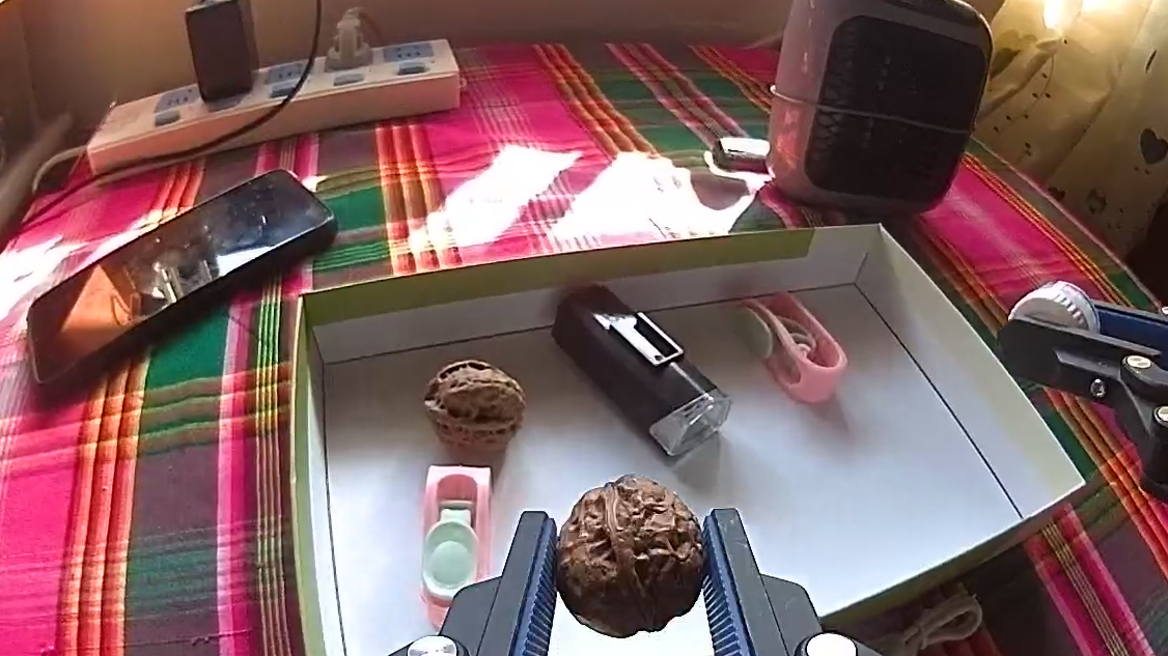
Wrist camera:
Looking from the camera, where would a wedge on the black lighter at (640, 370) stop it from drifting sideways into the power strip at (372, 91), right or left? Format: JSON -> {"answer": "left"}
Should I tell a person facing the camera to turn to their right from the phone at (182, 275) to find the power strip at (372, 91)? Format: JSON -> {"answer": "no"}
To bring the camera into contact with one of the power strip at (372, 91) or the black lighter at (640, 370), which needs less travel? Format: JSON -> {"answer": "the black lighter"}
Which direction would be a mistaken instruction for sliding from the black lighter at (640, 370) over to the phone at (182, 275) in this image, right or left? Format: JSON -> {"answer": "right"}
